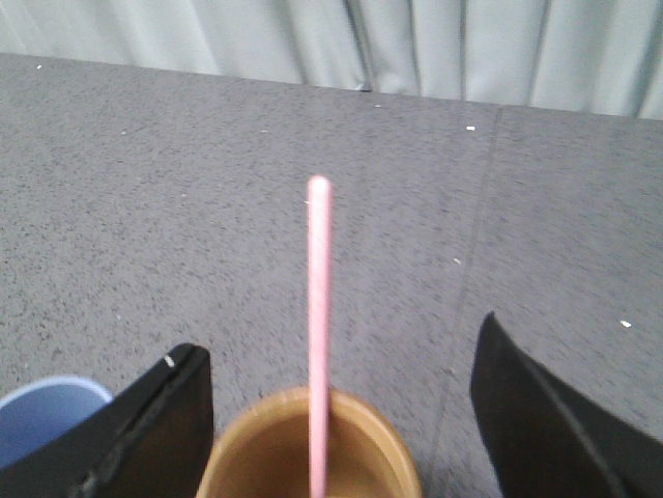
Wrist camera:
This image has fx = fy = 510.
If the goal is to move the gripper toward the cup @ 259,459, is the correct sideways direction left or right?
left
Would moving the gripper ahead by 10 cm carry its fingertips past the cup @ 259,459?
yes
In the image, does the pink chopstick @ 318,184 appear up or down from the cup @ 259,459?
up
